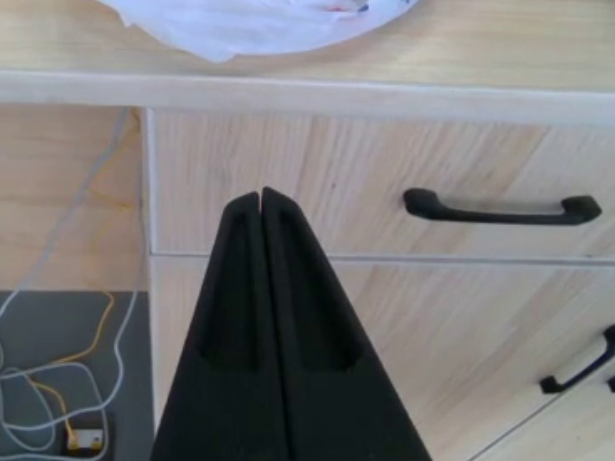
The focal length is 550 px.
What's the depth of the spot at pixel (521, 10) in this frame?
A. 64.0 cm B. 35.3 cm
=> B
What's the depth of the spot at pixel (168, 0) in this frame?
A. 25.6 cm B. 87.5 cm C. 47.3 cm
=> A
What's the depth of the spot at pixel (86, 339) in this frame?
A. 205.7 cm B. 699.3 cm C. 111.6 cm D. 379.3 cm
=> C
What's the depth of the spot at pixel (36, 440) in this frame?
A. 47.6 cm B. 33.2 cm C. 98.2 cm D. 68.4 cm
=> C
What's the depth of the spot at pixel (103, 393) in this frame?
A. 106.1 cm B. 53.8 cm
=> A
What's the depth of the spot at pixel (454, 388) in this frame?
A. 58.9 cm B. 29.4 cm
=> A
